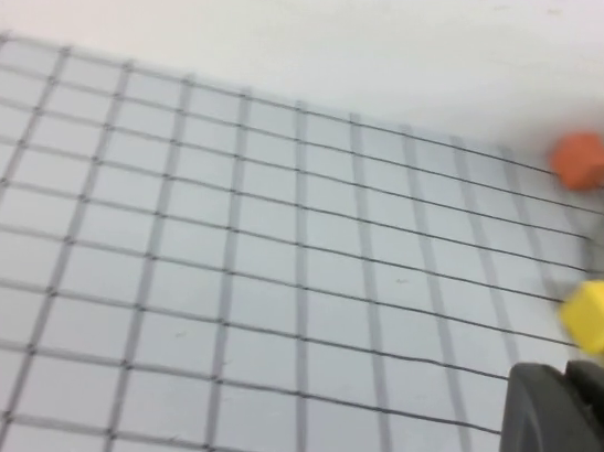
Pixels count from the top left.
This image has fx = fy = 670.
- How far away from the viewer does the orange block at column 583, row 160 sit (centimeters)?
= 56.3
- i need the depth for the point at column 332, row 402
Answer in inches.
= 14.1
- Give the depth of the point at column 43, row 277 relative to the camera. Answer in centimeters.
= 35.5
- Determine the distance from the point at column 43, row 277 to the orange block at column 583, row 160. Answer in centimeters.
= 43.2
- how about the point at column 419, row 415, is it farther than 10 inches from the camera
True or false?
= True
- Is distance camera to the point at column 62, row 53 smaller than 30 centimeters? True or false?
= False
